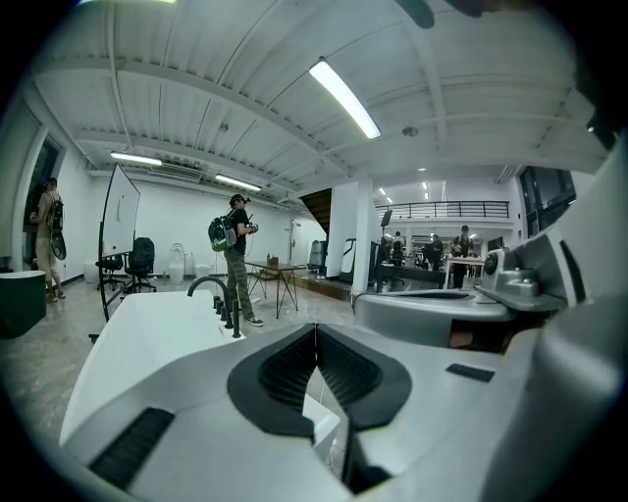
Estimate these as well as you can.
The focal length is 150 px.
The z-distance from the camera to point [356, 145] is 2323 millimetres.
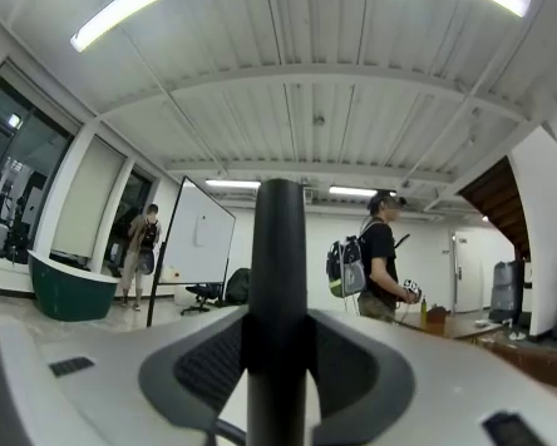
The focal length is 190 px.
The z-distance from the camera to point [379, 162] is 2851 millimetres.
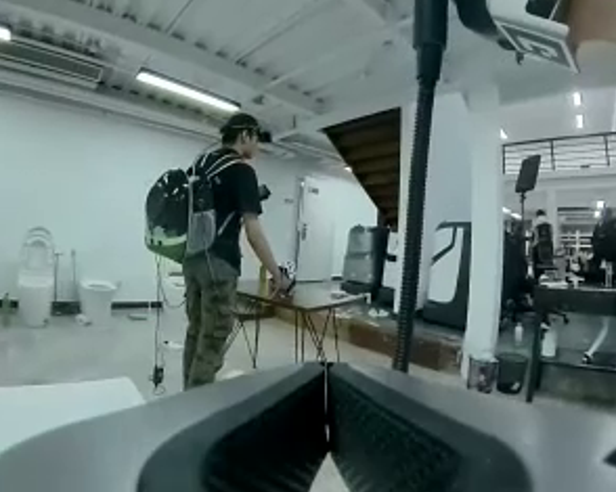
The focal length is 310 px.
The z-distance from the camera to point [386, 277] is 4342 millimetres.
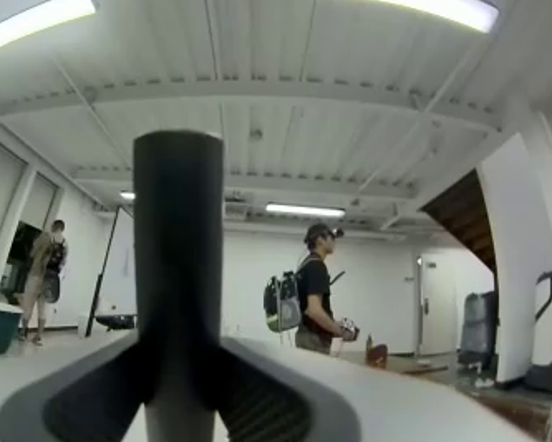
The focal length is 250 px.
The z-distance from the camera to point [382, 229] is 4926 millimetres.
